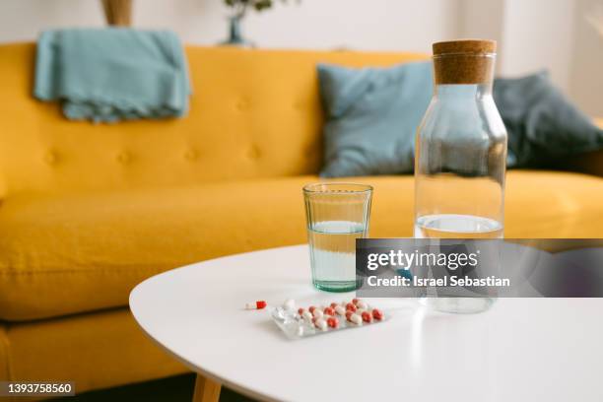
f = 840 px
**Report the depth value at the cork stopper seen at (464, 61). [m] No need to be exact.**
That's 0.86 m.

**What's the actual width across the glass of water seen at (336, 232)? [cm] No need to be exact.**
The glass of water seen at (336, 232): about 7 cm.

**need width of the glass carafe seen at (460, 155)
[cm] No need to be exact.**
The glass carafe seen at (460, 155): about 10 cm.

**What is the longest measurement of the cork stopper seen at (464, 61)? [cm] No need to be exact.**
Around 6 cm, longest side.

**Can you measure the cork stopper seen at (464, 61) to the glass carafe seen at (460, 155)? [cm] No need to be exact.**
Close to 10 cm.

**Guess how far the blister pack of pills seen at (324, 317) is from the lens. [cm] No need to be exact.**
81 cm, roughly.

